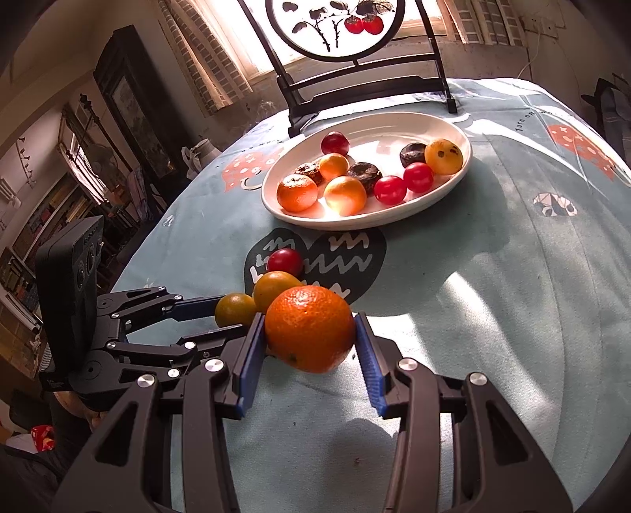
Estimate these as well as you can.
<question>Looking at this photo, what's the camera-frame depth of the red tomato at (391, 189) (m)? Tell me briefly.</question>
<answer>Approximately 0.206 metres.</answer>
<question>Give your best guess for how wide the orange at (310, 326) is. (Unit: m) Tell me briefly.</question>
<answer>roughly 0.043 metres</answer>
